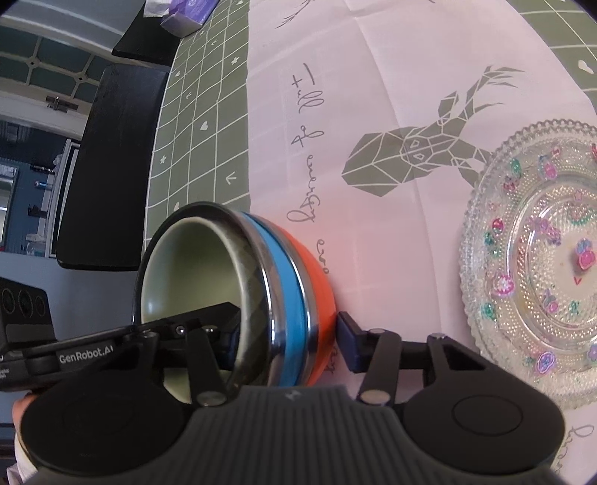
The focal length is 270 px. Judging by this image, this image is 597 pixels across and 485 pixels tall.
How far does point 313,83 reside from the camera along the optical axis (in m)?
0.22

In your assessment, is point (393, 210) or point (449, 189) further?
point (393, 210)

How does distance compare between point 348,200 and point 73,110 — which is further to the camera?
point 73,110

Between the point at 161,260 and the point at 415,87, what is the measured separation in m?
0.21

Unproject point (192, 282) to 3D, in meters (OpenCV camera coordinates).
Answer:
(-0.060, 0.018, 0.159)

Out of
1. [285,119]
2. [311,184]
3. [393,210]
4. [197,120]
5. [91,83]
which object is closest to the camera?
[393,210]

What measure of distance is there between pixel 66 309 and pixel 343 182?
168.3 cm

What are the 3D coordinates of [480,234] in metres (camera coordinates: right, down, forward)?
(0.101, -0.009, 0.127)

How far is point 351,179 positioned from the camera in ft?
0.63

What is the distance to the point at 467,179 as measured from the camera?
0.474ft

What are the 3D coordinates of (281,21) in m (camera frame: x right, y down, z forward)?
(-0.016, -0.293, 0.268)

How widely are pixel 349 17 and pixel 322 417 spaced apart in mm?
319

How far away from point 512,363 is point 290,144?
0.23 meters

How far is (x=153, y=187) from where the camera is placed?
0.37 m

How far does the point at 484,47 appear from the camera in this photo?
0.436 ft

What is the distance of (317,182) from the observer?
20.9 centimetres

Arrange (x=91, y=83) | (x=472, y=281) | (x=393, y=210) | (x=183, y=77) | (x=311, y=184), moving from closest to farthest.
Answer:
1. (x=472, y=281)
2. (x=393, y=210)
3. (x=311, y=184)
4. (x=183, y=77)
5. (x=91, y=83)

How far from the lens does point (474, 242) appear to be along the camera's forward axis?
129mm

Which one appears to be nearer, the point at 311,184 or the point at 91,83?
the point at 311,184

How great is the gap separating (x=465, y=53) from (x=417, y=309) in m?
0.20

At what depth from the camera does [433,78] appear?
0.16 meters

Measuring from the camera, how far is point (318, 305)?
122 millimetres

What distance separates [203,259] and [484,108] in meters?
0.21
